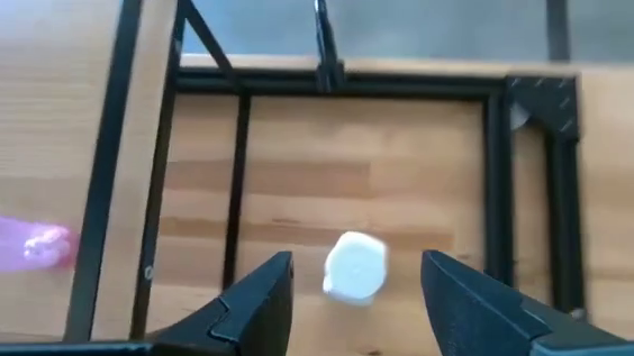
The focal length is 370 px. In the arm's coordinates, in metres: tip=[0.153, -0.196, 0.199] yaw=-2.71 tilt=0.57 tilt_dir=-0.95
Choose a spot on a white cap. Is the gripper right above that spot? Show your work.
White cap: at (355, 265)
Spot straight below the gripper: (368, 270)
Error right in the picture ≈ -0.008 m
Error up in the picture ≈ 0.002 m
Picture right, in the arm's axes = (cos(yaw), sin(yaw)) = (cos(-2.71), sin(-2.71)) = (-0.908, -0.418)
Picture up, in the arm's axes = (-sin(yaw), cos(yaw)) = (0.418, -0.908)
Move = error right · picture right + error up · picture up = -0.008 · (-0.908, -0.418) + 0.002 · (0.418, -0.908) = (0.008, 0.002) m
Goal = tip + move = (0.153, -0.196) + (0.008, 0.002) = (0.161, -0.194) m
Distance to move = √(0.008² + 0.002²) = 0.008 m
Lined up (within 0.02 m)? 0.008 < 0.02, so yes
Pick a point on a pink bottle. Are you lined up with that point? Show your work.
Pink bottle: at (10, 245)
Spot straight below the gripper: (368, 270)
Error right in the picture ≈ -0.185 m
Error up in the picture ≈ 0.010 m
Picture right, in the arm's axes = (cos(yaw), sin(yaw)) = (cos(-2.71), sin(-2.71)) = (-0.908, -0.418)
Picture up, in the arm's axes = (-sin(yaw), cos(yaw)) = (0.418, -0.908)
Move = error right · picture right + error up · picture up = -0.185 · (-0.908, -0.418) + 0.010 · (0.418, -0.908) = (0.172, 0.068) m
Goal = tip + move = (0.153, -0.196) + (0.172, 0.068) = (0.325, -0.128) m
Distance to move = √(0.172² + 0.068²) = 0.185 m
Lined up (within 0.02 m)? 0.185 ≥ 0.02, so no
